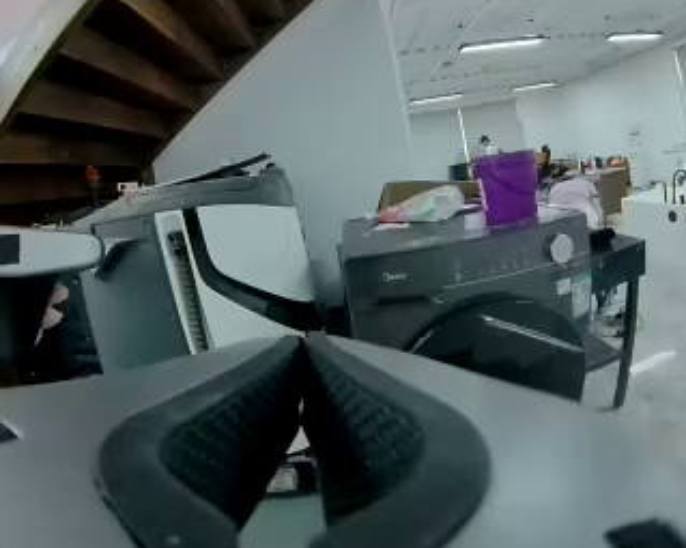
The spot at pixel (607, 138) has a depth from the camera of 376 cm.
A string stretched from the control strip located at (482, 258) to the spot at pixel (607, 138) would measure 497 cm.
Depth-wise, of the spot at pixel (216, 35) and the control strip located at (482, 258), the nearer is the control strip located at (482, 258).
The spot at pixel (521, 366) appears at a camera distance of 71 cm.
